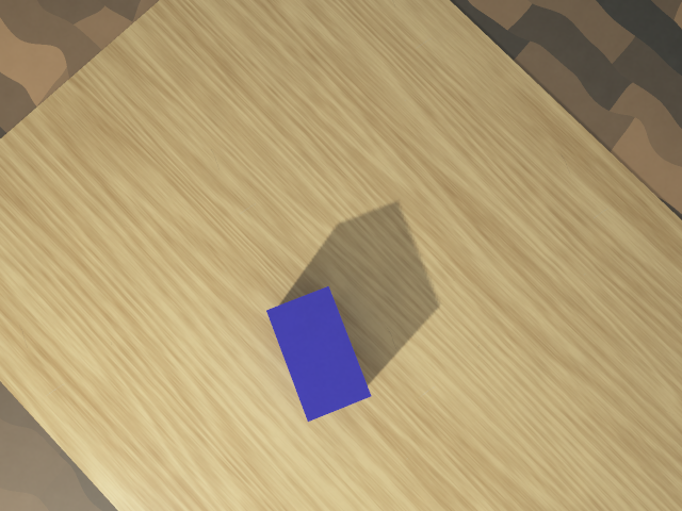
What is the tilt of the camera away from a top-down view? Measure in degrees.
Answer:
7
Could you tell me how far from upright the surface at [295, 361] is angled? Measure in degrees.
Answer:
90
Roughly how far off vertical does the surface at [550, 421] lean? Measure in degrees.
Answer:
90
